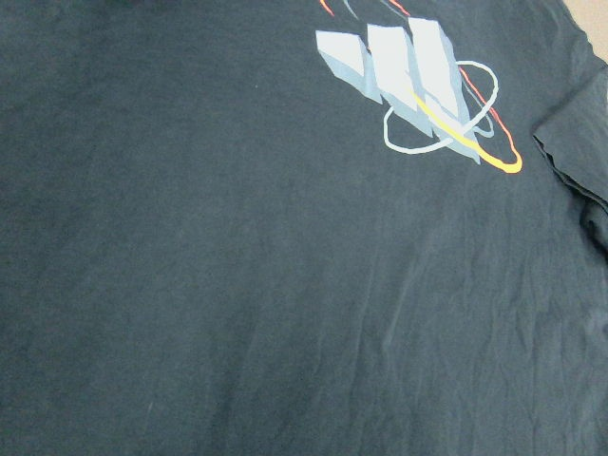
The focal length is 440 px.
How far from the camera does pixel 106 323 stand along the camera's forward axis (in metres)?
0.197

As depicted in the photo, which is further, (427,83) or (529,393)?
(427,83)

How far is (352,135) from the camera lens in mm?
293

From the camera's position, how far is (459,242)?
12.37 inches

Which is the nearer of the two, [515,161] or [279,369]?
[279,369]

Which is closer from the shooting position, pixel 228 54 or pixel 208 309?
pixel 208 309

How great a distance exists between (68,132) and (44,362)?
0.113 m

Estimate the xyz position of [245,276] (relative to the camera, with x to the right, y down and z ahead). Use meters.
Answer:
(-0.031, 0.024, 0.233)

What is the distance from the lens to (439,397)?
25.9 centimetres

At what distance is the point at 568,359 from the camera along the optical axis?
346 millimetres

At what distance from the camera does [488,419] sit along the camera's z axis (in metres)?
0.279

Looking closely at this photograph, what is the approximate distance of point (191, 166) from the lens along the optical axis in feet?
0.797

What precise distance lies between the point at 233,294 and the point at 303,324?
4.1 centimetres

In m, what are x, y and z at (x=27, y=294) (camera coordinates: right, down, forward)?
(-0.117, 0.027, 0.186)

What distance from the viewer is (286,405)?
0.222 meters

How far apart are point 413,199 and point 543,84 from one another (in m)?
0.252

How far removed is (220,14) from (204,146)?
100 millimetres

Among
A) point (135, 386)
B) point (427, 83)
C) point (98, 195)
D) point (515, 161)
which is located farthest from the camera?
point (515, 161)

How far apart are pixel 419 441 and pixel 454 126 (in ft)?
0.771

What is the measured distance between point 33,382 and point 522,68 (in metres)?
0.462

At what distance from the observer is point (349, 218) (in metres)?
0.266

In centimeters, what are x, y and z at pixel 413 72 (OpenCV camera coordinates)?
(8.6, -12.4, 34.8)

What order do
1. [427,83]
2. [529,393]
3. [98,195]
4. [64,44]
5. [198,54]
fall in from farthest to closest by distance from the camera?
[427,83] → [529,393] → [198,54] → [64,44] → [98,195]
